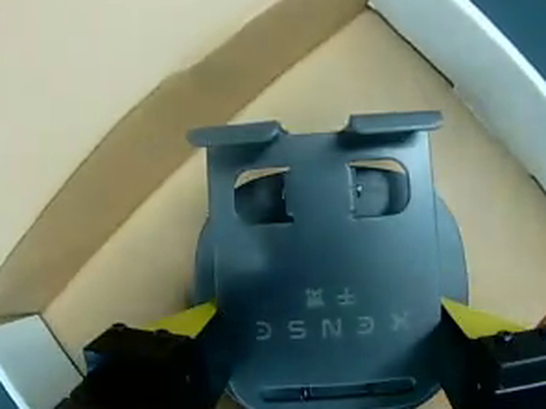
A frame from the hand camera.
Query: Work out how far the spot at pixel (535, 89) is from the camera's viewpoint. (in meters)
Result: 0.095 meters
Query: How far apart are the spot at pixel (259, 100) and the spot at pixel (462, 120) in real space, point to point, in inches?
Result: 3.0 inches
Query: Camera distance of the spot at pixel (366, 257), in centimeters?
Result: 10.4 centimeters
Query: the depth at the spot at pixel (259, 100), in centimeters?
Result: 14.1 centimeters
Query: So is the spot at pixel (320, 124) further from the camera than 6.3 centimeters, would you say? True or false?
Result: True
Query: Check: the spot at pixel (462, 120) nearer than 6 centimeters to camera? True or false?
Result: False
